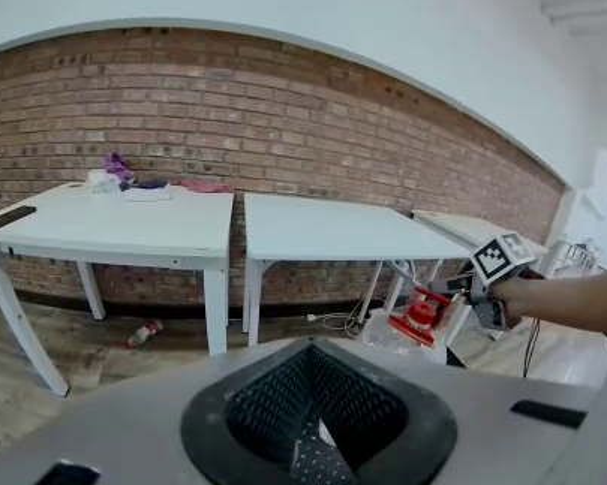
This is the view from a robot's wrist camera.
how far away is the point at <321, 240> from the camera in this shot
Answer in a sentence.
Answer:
Looking through the camera, the point at <321, 240> is about 62.4 centimetres away.
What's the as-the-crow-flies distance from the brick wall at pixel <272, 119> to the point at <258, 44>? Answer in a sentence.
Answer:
Taking depth into account, the brick wall at pixel <272, 119> and the point at <258, 44> are 34.0 centimetres apart.
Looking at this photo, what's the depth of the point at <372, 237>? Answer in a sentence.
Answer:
The point at <372, 237> has a depth from the camera of 71.8 centimetres.
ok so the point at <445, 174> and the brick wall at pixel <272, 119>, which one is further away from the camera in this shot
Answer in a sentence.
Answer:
Of the two, the point at <445, 174> and the brick wall at pixel <272, 119>, the farther is the point at <445, 174>.
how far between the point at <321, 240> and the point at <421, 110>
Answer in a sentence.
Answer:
Measured point to point, the point at <321, 240> and the point at <421, 110> are 104.8 centimetres apart.
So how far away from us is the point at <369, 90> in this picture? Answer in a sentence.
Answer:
The estimated depth of the point at <369, 90> from the camera is 95.9 centimetres.
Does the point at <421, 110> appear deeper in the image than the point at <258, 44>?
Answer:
Yes
